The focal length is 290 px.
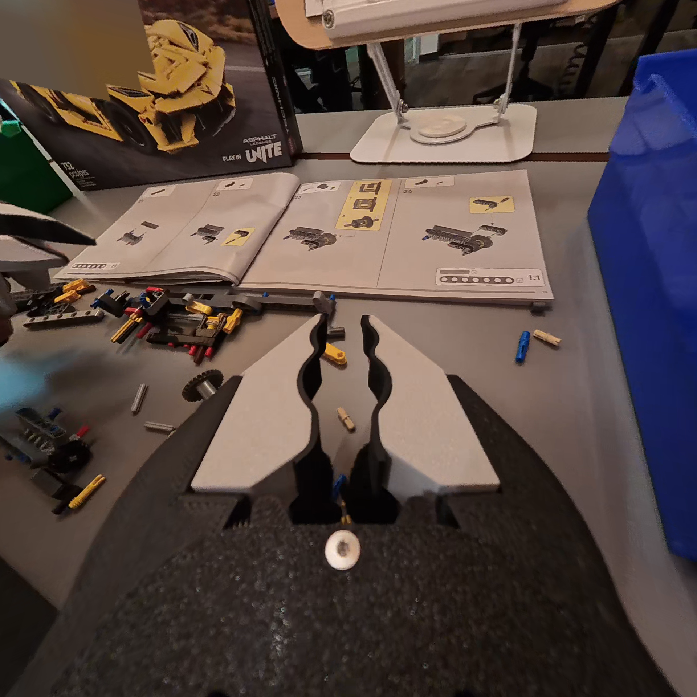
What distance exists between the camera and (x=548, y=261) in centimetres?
23.9

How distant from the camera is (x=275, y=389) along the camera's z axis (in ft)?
0.291

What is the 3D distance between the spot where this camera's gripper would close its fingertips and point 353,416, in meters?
0.071

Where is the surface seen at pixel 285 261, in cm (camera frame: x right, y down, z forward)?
(-6.2, -8.6, 29.0)

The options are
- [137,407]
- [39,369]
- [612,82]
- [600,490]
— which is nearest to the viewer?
[600,490]

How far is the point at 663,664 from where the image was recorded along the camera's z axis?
11.2 cm

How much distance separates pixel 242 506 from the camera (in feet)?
0.201

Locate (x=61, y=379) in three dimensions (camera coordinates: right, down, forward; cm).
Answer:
(-24.8, 2.7, 25.3)

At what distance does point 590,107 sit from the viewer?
38.0 centimetres

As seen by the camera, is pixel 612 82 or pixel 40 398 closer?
pixel 40 398

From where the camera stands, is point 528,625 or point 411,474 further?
point 411,474

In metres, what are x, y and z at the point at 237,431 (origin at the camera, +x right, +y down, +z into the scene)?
(-0.029, 0.021, 0.076)

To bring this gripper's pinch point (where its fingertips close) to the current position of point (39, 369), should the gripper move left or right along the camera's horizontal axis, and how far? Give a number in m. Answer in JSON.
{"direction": "left", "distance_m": 0.279}

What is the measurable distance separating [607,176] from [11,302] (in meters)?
0.439

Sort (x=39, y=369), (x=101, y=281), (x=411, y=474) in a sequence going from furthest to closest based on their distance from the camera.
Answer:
(x=101, y=281) > (x=39, y=369) > (x=411, y=474)

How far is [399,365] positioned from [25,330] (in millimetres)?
405

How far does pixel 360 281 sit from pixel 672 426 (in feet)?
0.684

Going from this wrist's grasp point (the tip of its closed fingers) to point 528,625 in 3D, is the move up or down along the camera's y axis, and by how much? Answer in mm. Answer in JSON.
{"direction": "down", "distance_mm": 55}

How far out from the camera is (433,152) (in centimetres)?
37.3

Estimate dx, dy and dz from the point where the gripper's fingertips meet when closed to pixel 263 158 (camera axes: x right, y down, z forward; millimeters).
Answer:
(-122, -257, 266)

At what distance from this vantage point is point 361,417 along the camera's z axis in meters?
0.189

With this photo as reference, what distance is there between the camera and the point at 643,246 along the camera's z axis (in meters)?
0.170

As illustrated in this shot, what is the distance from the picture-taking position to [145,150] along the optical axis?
429 mm

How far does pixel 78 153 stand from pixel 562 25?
3694mm

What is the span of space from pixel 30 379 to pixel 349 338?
11.26 inches

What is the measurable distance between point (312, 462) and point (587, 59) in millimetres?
1971

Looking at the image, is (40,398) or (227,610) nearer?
(227,610)
